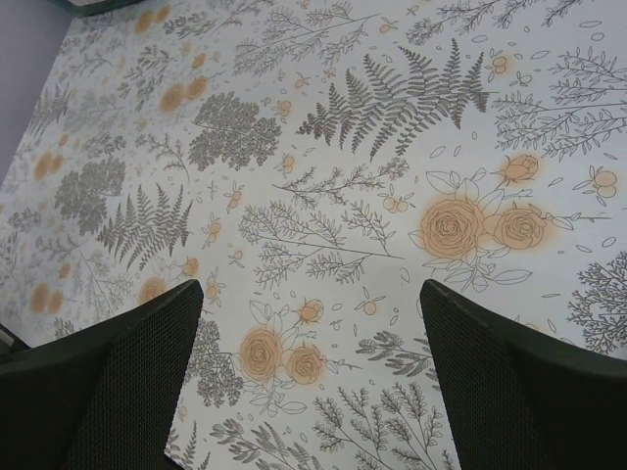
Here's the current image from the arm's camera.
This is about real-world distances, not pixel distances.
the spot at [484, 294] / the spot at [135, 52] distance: 54.4 centimetres
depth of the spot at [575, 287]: 21.1 centimetres
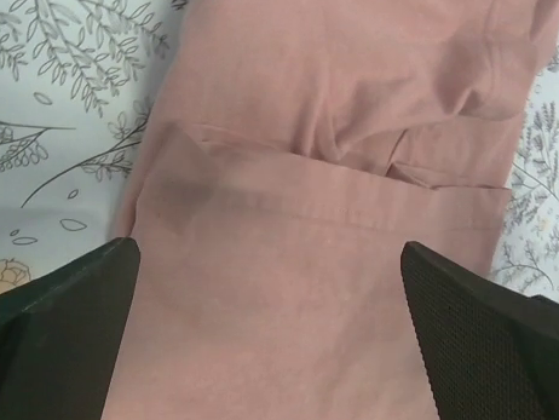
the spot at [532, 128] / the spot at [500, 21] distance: 9.8 centimetres
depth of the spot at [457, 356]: 10.6 centimetres
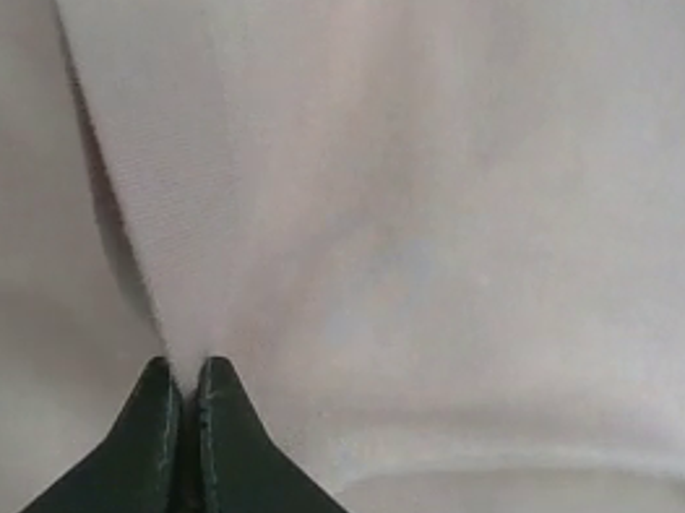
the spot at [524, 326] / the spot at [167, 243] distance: 7.7 centimetres
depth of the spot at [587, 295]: 22.1 centimetres
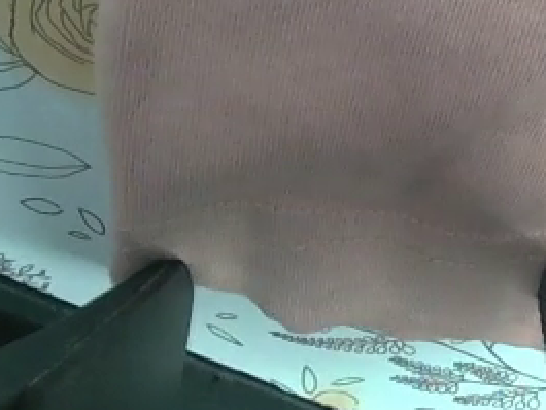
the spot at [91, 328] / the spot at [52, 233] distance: 4.4 centimetres
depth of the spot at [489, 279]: 14.3 centimetres
